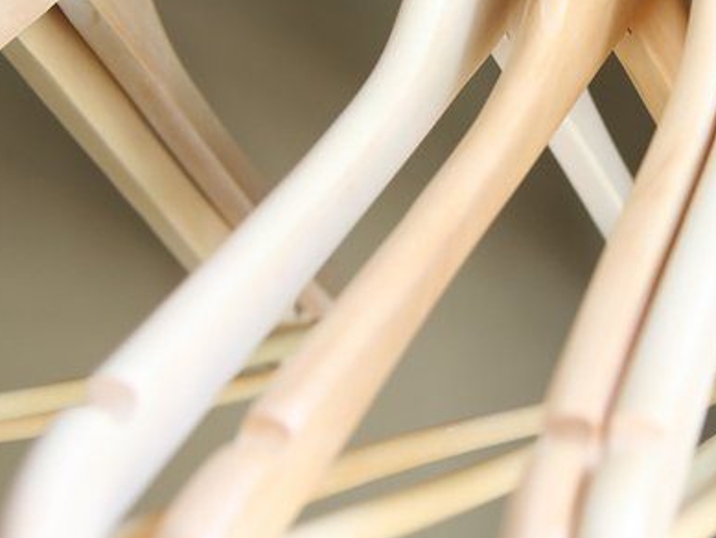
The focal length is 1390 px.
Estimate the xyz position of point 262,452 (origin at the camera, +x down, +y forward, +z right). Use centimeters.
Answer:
(4, 31, -2)

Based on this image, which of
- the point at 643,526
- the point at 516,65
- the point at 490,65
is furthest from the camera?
the point at 490,65

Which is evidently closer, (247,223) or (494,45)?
(247,223)

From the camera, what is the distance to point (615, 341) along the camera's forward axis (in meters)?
0.31

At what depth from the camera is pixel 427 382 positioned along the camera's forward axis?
79cm

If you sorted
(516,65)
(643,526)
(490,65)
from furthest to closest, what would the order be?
(490,65)
(516,65)
(643,526)

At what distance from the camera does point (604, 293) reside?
0.32m

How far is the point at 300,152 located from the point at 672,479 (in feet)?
1.68

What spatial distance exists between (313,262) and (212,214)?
0.30m

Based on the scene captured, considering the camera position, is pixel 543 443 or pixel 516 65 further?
pixel 516 65

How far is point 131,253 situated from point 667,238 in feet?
1.70

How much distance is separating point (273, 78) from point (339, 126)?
1.29ft

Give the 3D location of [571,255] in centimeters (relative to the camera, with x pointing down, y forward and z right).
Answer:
(-1, 75, 12)

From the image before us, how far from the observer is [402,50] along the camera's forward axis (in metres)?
0.42

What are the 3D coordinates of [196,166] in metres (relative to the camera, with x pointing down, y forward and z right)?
(-0.04, 0.61, -0.07)

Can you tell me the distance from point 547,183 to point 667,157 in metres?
0.39

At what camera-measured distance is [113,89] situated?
59 centimetres

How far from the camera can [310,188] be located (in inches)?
14.6

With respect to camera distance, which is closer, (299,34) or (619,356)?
(619,356)

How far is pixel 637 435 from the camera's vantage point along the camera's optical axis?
29 centimetres

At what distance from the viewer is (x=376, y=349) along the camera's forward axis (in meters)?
0.33

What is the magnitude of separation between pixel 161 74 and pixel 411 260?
0.25 meters

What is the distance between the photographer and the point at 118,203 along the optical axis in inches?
31.9
